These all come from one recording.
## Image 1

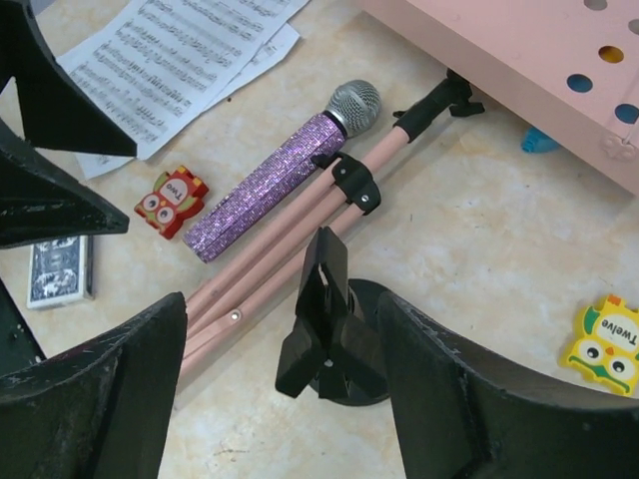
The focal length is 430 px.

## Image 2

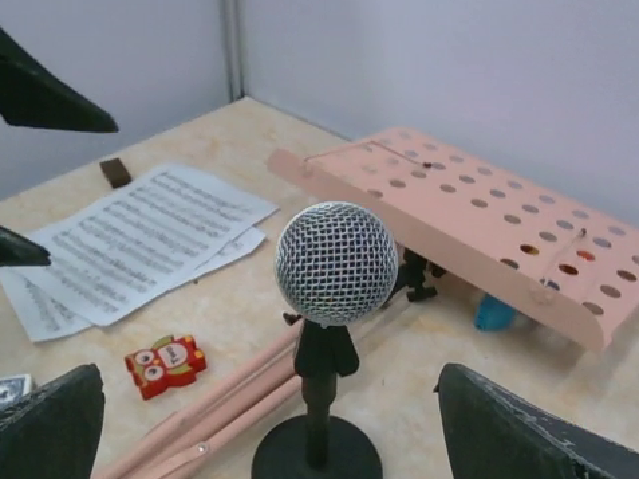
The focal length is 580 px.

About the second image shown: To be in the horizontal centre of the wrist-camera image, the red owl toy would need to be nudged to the right.
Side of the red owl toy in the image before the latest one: left.
